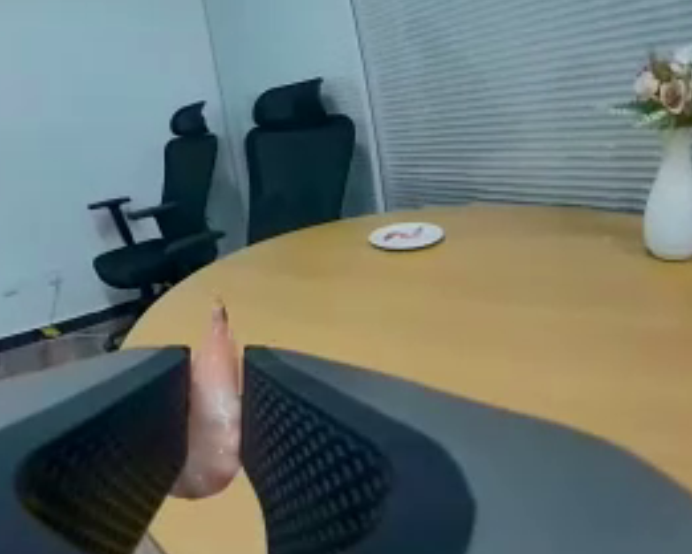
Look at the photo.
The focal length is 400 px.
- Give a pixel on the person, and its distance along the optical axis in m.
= not in view
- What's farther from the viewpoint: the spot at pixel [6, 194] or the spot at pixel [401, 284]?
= spot at pixel [6, 194]
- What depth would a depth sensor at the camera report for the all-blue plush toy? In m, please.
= all-blue plush toy not found
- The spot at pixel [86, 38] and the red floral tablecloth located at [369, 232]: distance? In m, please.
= can't see any red floral tablecloth
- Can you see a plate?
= yes
